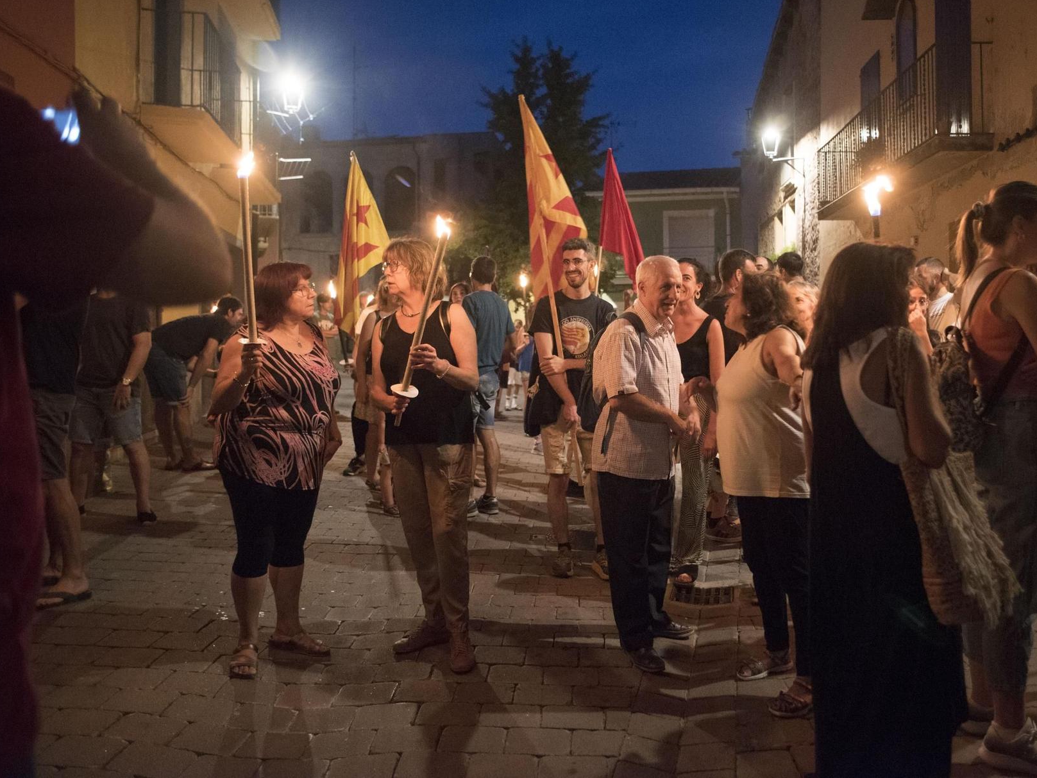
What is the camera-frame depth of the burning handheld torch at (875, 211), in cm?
473.4
